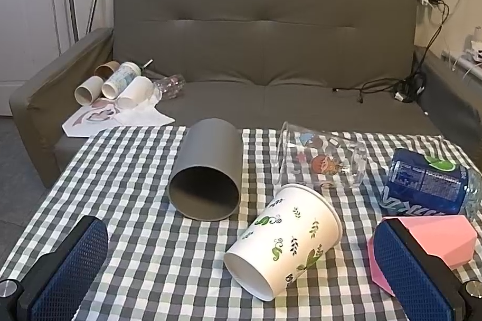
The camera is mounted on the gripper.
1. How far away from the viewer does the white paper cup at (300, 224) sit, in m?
0.24 metres
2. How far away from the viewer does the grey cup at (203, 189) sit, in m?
0.35 metres
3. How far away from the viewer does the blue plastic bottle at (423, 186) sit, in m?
0.29 metres
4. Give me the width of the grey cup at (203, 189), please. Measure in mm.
64 millimetres
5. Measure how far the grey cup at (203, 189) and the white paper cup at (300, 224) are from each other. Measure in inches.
6 inches
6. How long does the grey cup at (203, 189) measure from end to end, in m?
0.11 metres
